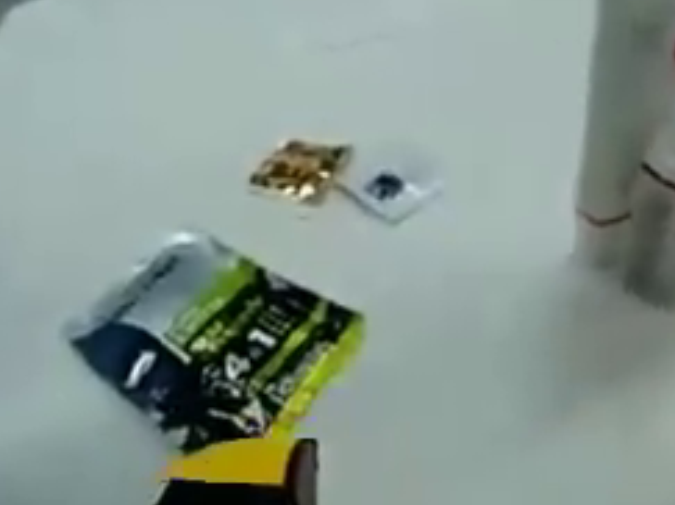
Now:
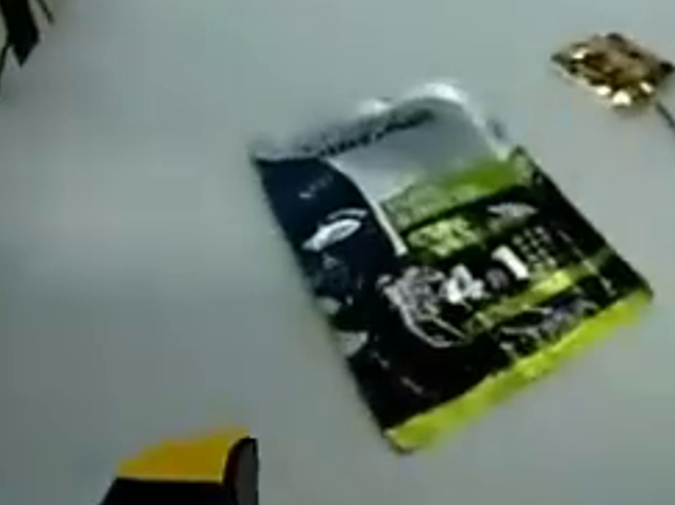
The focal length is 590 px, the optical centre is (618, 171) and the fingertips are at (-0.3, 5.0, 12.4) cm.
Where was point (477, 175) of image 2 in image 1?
[220, 288]
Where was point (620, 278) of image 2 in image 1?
[340, 316]
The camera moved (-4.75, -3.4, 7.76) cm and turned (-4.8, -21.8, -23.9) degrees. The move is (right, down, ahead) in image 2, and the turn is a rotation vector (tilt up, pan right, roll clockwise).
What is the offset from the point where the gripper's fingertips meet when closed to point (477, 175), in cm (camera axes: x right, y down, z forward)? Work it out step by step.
Same point in image 1: (220, 288)
Lens distortion: too large to triangulate
Depth: about 25.9 cm
Right of the camera = (x - centre x) * depth / focal length = (477 - 618) * 25.9 / 590 = -6.2 cm
Down from the camera = (y - centre y) * depth / focal length = (175 - 171) * 25.9 / 590 = 0.2 cm
From the fingertips = (right, down, depth) - fingertips = (-6.2, 0.2, 25.9) - (-0.3, 5.0, 12.4) = (-5.9, -4.8, 13.5) cm
Would closing now pinch that exact spot? no
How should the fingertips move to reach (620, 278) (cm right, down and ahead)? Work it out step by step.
Same point in image 1: (340, 316)
Lens distortion: large, but it mostly cancels out here
With the camera's turn undone = (340, 316) rotated by (4.8, 21.8, 23.9) degrees = (558, 186)
Shift in y = 186 - 278 = -92 px
Pixels from centre = 186 - 171 = 15 px
Depth = (focal length * move down - pixels from centre * move ahead) / shift = (590 * (-3.4) - 15 * 7.76) / (-92) = (-2006 - 116.4) / (-92) = -2122.4 / (-92) = 23.1 cm
Right of the camera = (x - centre x) * depth / focal length = (620 - 618) * 23.1 / 590 = 0.1 cm
Down from the camera = (y - centre y) * depth / focal length = (278 - 171) * 23.1 / 590 = 4.2 cm
From the fingertips = (right, down, depth) - fingertips = (0.1, 4.2, 23.1) - (-0.3, 5.0, 12.4) = (0.4, -0.8, 10.7) cm
Would closing now pinch that exact spot? no
